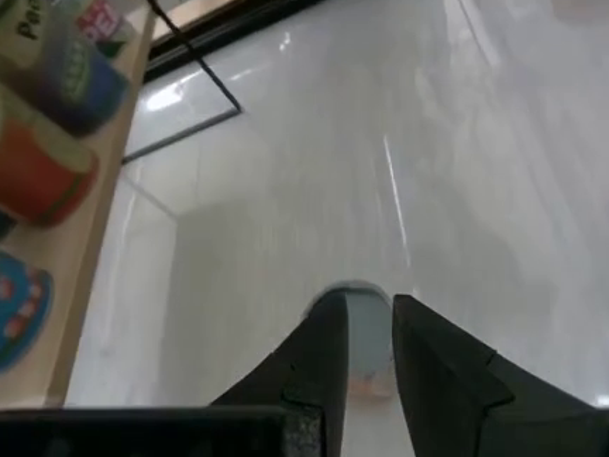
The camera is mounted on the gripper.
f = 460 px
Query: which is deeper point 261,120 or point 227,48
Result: Point 227,48
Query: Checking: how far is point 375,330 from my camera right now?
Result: 10.4 inches
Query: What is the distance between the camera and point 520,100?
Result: 14.3 inches
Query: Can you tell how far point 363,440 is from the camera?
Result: 11.4 inches
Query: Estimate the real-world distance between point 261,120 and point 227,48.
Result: 6.8 inches
